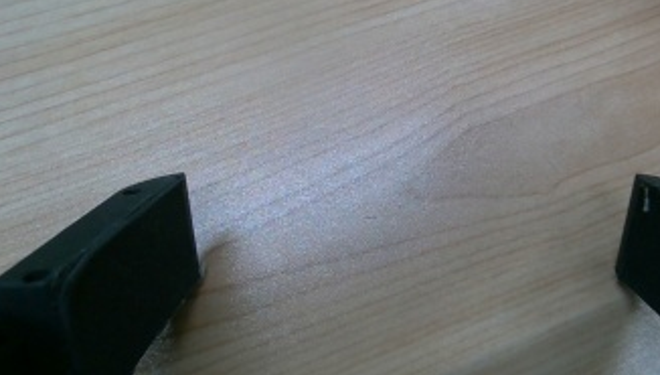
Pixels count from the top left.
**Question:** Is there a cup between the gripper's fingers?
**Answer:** No, there is nothing between the gripper's fingers but the wood-grain surface.

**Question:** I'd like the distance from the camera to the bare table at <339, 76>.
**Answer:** 12.1 cm.

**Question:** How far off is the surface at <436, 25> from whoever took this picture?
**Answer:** 12.6 cm.

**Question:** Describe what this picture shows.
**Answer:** Two dark gripper fingers are seen at the left and right edges above an empty, light wood-grain surface with a soft sheen of reflected light.

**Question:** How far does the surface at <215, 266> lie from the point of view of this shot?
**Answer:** 10.3 cm.

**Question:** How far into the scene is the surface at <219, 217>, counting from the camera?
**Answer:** 10.8 cm.

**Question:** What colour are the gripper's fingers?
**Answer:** Black

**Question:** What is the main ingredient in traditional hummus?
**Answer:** Chickpeas

